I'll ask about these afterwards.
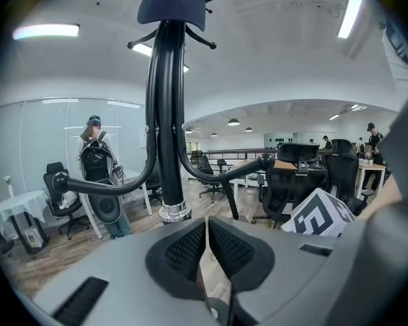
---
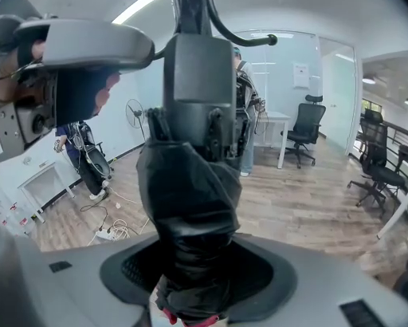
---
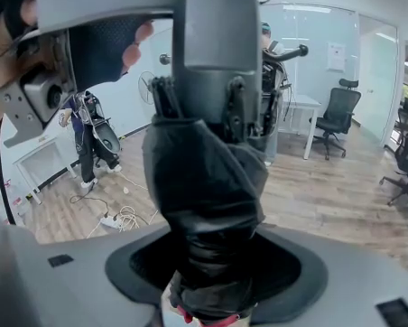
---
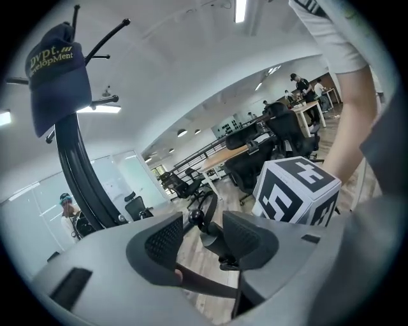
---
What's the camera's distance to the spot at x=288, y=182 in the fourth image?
0.06 metres

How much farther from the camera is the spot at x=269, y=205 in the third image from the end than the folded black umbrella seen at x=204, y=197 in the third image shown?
1.11 metres

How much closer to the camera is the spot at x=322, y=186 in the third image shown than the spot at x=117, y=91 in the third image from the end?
1.32 metres

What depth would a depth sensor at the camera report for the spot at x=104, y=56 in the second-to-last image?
0.07 metres

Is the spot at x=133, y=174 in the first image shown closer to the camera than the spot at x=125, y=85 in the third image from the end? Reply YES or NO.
YES

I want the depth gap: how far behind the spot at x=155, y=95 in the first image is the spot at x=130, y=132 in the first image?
2.07 metres

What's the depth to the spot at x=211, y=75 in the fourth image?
1.96 metres

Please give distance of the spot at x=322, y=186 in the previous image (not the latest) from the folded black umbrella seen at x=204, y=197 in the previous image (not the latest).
1.76 metres

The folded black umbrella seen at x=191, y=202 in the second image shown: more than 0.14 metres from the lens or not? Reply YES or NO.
NO

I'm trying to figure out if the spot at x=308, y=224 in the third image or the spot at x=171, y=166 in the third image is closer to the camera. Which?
the spot at x=171, y=166 in the third image

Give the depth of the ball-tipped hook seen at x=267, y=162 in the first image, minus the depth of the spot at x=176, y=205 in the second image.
0.04 metres

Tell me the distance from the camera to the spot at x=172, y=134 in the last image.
3.83 metres

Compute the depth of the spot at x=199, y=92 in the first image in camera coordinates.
2.91 metres

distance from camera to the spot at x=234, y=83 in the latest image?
2.00 metres

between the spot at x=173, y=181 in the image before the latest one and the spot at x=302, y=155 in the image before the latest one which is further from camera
the spot at x=302, y=155 in the image before the latest one

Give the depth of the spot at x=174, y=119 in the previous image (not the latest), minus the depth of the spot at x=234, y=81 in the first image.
-2.18 metres

